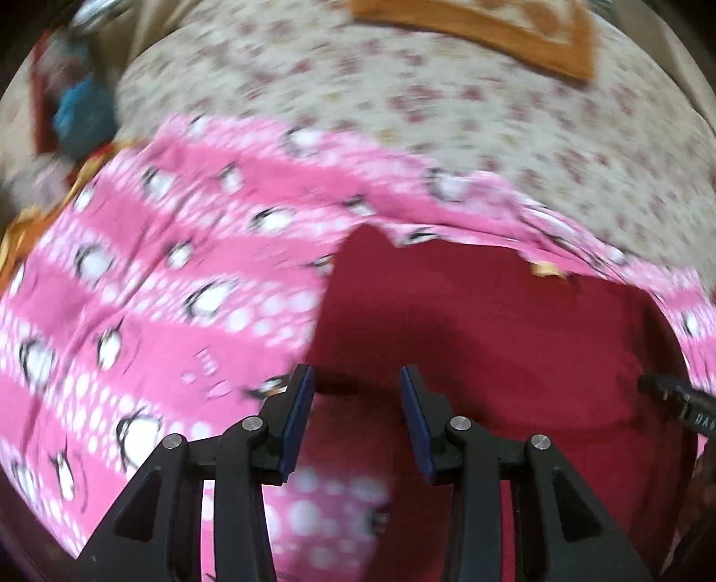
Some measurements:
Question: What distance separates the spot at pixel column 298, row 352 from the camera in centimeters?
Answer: Approximately 19.2 cm.

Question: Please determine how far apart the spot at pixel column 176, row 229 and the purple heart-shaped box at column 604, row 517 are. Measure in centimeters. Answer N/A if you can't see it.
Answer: N/A

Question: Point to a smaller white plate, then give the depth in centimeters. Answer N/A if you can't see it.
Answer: N/A

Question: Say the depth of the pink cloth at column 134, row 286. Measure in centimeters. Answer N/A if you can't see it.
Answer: Approximately 23.1 cm.

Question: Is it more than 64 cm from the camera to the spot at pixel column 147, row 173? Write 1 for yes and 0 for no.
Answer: 0

